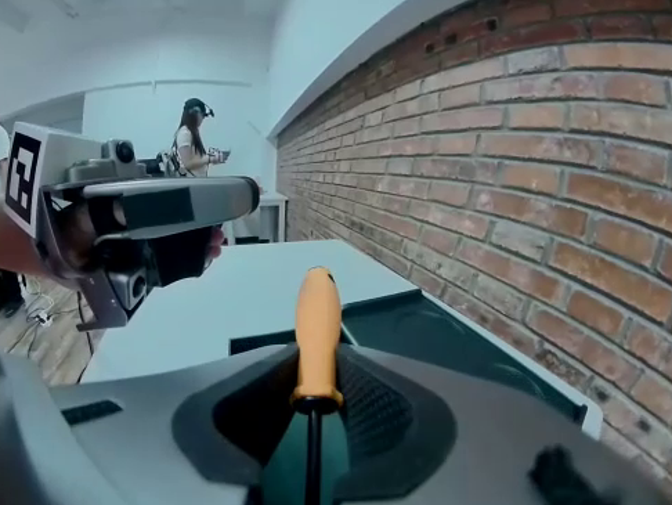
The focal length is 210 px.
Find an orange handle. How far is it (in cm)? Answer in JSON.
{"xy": [318, 310], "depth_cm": 12.1}
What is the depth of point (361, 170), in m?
0.799
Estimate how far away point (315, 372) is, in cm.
9.7
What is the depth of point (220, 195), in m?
0.113
